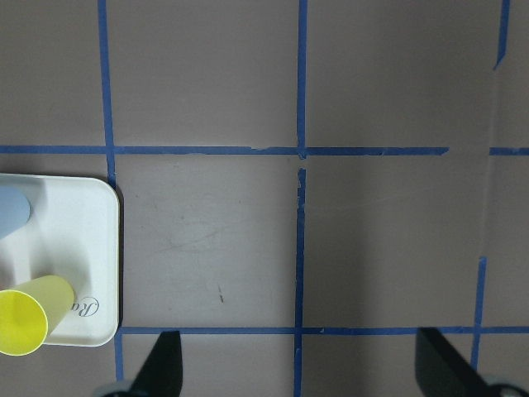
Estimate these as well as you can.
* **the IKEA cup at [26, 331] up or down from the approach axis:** Down.
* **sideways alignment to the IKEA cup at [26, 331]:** Left: 30.1 cm.
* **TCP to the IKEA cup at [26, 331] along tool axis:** 28.6 cm.
